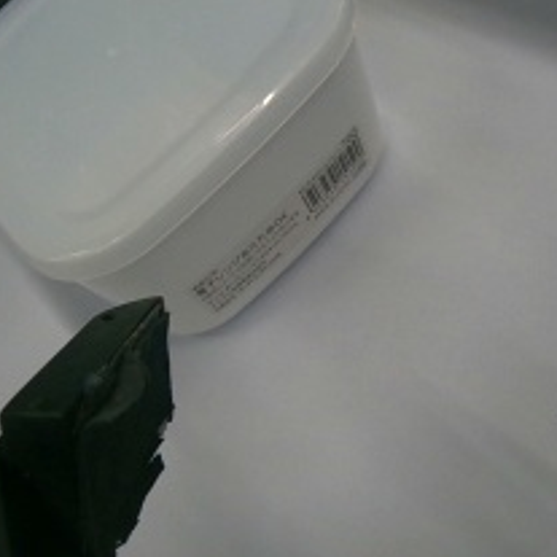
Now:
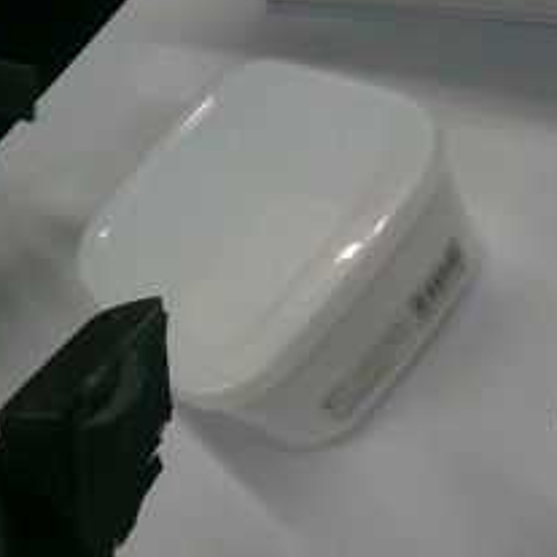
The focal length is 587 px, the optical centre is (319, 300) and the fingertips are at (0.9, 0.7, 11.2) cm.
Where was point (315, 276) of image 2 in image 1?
[192, 146]
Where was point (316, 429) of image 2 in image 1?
[187, 317]
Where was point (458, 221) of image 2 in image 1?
[363, 111]
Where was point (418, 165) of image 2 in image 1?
[324, 32]
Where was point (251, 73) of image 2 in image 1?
out of view
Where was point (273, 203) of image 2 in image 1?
[155, 61]
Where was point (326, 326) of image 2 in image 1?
[202, 202]
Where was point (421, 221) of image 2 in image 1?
[320, 97]
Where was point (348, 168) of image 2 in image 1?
[243, 28]
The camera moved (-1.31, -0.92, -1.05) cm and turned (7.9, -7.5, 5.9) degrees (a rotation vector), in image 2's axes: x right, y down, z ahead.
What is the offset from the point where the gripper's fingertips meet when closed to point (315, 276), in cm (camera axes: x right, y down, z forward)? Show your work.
In image 1: (192, 146)
Lens distortion: small
With the camera's turn undone = (192, 146) rotated by (-7.9, 7.5, -5.9) degrees = (262, 241)
Shift in x = 262 − 315 = -53 px
Pixels from centre = 262 − 319 = -57 px
Depth = (focal length × move right − pixels from centre × move ahead) / shift = (587 × (-1.31) − (-57) × (-1.05)) / (-53) = (-768.97 − 59.85) / (-53) = -828.82 / (-53) = 15.6 cm
Right of the camera = (x − centre x) × depth / focal length = (315 − 319) × 15.6 / 587 = -0.1 cm
Down from the camera = (y − centre y) × depth / focal length = (276 − 300) × 15.6 / 587 = -0.6 cm
From the fingertips = (right, down, depth) − fingertips = (-0.1, -0.6, 15.6) − (0.9, 0.7, 11.2) = (-1.0, -1.3, 4.4) cm
If I closed now, would that point be between the fingertips? no
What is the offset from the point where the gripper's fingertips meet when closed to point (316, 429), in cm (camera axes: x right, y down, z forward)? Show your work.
In image 1: (187, 317)
Lens distortion: small
With the camera's turn undone = (187, 317) rotated by (-7.9, 7.5, -5.9) degrees = (271, 407)
Shift in x = 271 − 316 = -45 px
Pixels from centre = 271 − 319 = -48 px
Depth = (focal length × move right − pixels from centre × move ahead) / shift = (587 × (-1.31) − (-48) × (-1.05)) / (-45) = (-768.97 − 50.4) / (-45) = -819.37 / (-45) = 18.2 cm
Right of the camera = (x − centre x) × depth / focal length = (316 − 319) × 18.2 / 587 = -0.1 cm
Down from the camera = (y − centre y) × depth / focal length = (429 − 300) × 18.2 / 587 = 4.0 cm
From the fingertips = (right, down, depth) − fingertips = (-0.1, 4.0, 18.2) − (0.9, 0.7, 11.2) = (-1.0, 3.3, 7.0) cm
If I closed now, would that point be between the fingertips? no
